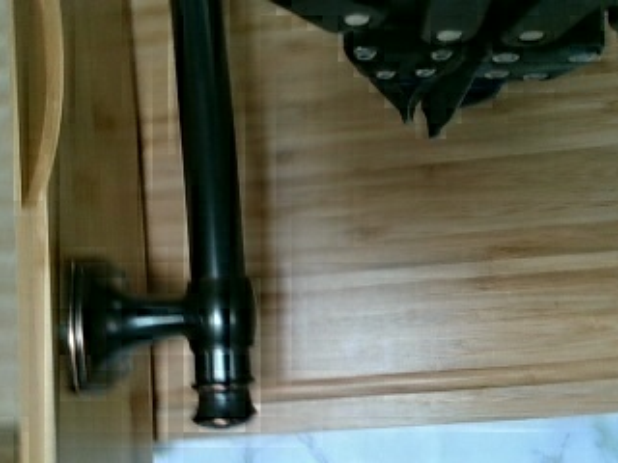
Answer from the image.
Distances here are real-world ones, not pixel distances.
What's the distance between the point at [246, 278] and the point at [342, 411]? A rough figure will do. Answer: 100 millimetres
Tell me how far into the scene the point at [250, 58] sits, measured from the camera. A rough figure will do. Answer: 314 millimetres
Depth-wise, how much farther is the point at [464, 267] than the point at [246, 278]? A rough figure will do. Answer: 58 millimetres
closer one? the point at [217, 280] / the point at [530, 319] Answer: The point at [217, 280]
